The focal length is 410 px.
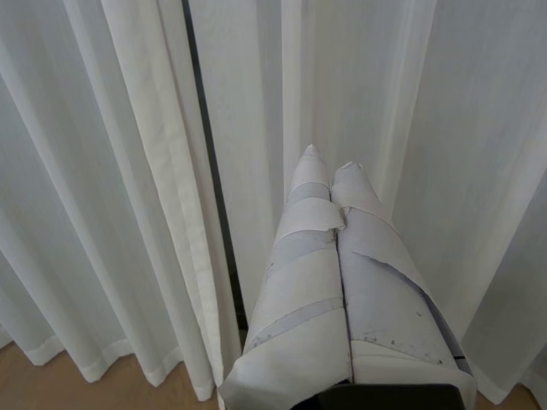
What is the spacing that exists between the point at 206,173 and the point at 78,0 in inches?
12.93

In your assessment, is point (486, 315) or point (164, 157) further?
point (486, 315)

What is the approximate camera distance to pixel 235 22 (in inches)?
22.29

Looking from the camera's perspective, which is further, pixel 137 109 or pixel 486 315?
pixel 486 315

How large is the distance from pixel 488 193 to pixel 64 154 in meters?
0.752

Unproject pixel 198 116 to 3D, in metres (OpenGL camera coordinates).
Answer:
(-0.123, 0.147, -0.678)

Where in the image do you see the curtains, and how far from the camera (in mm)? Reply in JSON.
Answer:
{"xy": [455, 136], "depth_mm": 656}

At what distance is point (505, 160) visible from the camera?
651mm

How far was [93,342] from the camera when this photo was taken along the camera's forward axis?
44.57 inches

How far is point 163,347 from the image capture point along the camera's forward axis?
1.115 m

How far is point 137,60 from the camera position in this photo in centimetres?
55.6

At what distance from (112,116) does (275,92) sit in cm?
24.5

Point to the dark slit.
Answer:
(212, 166)

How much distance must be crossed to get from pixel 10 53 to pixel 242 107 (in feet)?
1.128

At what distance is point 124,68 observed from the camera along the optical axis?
557mm

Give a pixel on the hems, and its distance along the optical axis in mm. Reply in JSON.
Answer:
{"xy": [99, 366], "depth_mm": 1180}

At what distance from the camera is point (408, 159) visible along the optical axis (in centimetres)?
69.1

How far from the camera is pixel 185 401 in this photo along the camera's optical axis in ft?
3.717

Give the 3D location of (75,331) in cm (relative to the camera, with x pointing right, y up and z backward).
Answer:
(-51.9, -33.3, -106.9)
